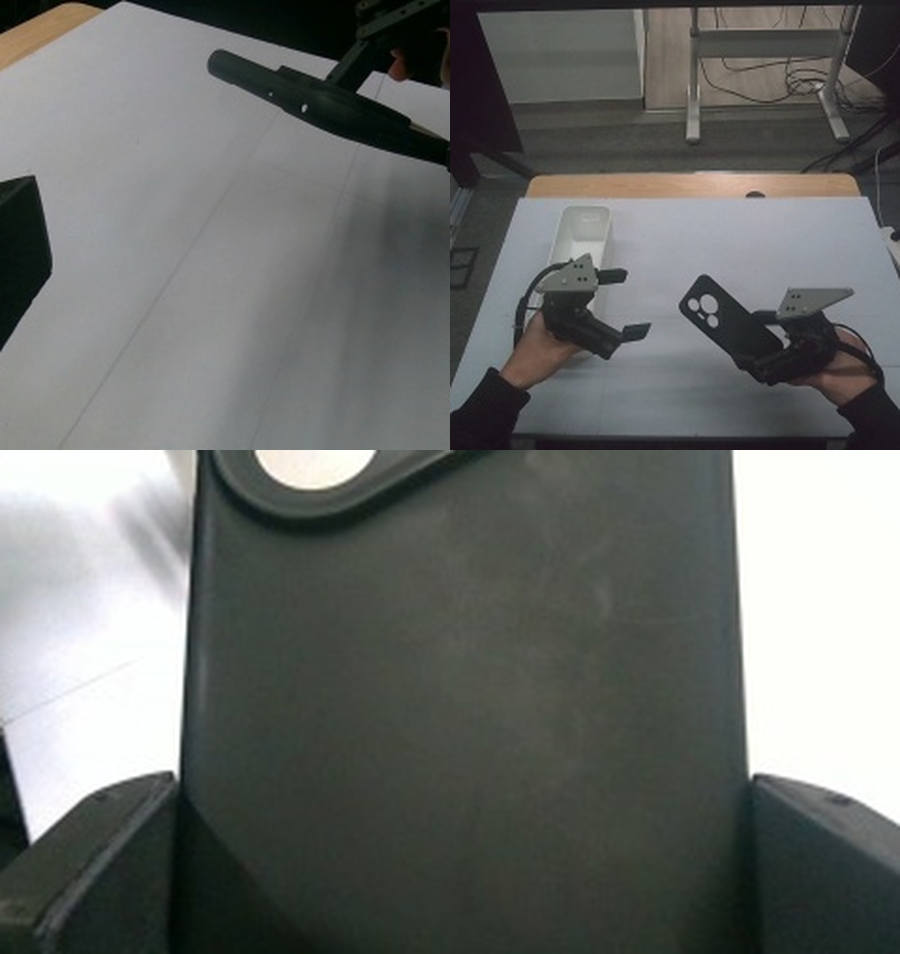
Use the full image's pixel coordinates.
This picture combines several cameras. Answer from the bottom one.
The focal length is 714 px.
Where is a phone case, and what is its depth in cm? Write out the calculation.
Position in the image: (459, 798)
Edge pixels: (181, 781), (747, 781)
Span in the image = 747 - 181 = 566 px
Physical span ≈ 6.6 cm
Distance from the camera = focal length · physical span / span in the image = 714 · 6.6 / 566 = 8.3 cm
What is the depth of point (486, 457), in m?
0.086
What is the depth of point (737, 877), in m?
0.081
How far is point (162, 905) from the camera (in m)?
0.079
